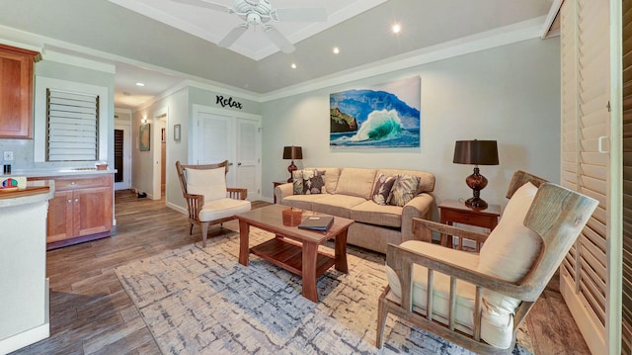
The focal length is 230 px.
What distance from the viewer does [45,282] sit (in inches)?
58.8

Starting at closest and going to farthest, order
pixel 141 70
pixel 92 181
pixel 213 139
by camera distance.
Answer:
1. pixel 92 181
2. pixel 141 70
3. pixel 213 139

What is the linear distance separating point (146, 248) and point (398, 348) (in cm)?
287

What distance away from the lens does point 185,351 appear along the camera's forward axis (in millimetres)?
1346

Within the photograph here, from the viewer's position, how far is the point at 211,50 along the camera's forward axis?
3.55m

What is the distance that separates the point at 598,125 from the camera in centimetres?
128

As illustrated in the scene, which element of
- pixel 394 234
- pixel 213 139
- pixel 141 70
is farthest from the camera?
pixel 213 139

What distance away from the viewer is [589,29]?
1.38 metres

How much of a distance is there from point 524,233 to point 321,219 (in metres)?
1.43

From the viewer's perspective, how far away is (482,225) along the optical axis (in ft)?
7.32

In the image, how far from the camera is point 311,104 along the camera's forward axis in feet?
14.8

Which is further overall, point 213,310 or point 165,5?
point 165,5

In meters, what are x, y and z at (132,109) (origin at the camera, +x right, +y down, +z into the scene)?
(-5.16, -1.92, 6.56)

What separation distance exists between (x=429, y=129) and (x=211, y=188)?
10.5ft

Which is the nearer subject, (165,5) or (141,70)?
(165,5)

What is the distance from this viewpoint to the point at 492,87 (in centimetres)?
272

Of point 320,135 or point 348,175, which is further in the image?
point 320,135

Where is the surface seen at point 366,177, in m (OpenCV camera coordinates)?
(0.76, 0.00, 3.49)

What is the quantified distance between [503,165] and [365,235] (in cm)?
178

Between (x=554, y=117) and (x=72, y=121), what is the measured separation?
5861mm

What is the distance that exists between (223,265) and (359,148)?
103 inches

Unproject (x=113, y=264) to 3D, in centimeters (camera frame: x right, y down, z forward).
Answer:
(-206, 88, 237)

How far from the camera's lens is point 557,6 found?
79.3 inches
